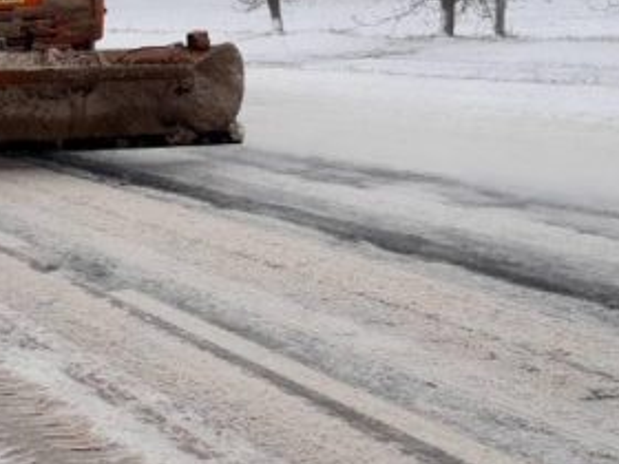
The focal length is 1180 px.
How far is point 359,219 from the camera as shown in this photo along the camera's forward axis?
22.4 ft

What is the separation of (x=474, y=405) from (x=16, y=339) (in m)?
1.72

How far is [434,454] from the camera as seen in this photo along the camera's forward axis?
11.2 ft

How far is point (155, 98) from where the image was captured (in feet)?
29.6

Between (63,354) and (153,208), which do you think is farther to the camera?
(153,208)

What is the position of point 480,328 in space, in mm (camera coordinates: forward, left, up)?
(4683, -644, -370)

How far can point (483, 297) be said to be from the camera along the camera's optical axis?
516cm

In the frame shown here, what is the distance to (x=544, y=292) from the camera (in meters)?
5.27

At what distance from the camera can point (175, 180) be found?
8.31m

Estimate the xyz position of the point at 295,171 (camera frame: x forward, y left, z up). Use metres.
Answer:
(8.73, 0.12, 0.44)

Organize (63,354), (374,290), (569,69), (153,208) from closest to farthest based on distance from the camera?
(63,354) < (374,290) < (153,208) < (569,69)

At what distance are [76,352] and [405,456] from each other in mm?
1421

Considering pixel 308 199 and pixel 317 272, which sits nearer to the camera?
pixel 317 272

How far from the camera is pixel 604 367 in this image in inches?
168

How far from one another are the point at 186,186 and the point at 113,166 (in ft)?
3.92

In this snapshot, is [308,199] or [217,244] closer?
[217,244]

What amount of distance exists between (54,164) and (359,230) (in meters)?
3.42

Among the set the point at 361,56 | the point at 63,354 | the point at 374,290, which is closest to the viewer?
the point at 63,354

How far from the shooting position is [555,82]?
18.6 m

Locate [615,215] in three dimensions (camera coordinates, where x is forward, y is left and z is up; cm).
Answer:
(706, -170, 9)

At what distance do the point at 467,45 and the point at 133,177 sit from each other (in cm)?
2287

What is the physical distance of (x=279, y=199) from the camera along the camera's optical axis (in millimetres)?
7472

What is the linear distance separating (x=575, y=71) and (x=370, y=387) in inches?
774
